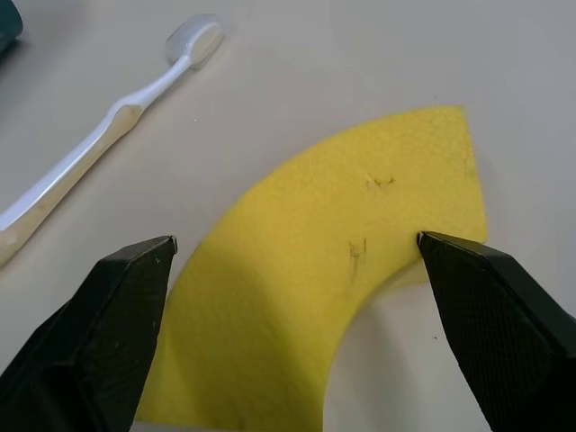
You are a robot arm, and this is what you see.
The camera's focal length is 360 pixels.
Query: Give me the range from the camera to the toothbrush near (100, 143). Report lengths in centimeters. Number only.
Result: 15.1
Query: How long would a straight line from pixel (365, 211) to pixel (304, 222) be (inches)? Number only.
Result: 0.7
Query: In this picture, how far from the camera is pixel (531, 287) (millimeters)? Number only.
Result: 66
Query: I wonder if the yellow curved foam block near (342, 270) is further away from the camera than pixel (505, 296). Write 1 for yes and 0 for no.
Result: 1
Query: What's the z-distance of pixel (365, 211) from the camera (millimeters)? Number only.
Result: 100
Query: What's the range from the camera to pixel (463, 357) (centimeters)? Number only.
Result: 7.8
